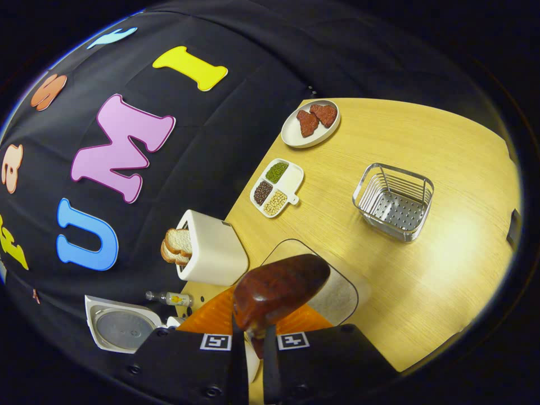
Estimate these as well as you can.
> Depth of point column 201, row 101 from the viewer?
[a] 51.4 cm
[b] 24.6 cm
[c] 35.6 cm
[a] 51.4 cm
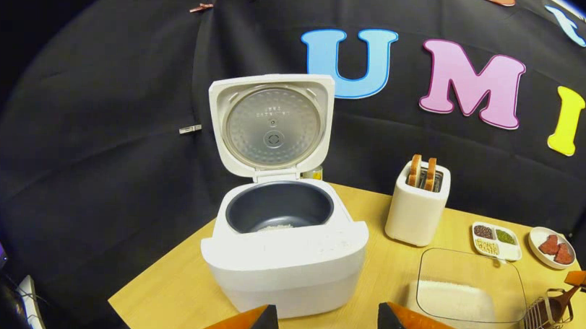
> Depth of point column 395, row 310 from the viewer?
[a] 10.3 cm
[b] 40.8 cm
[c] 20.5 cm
[a] 10.3 cm
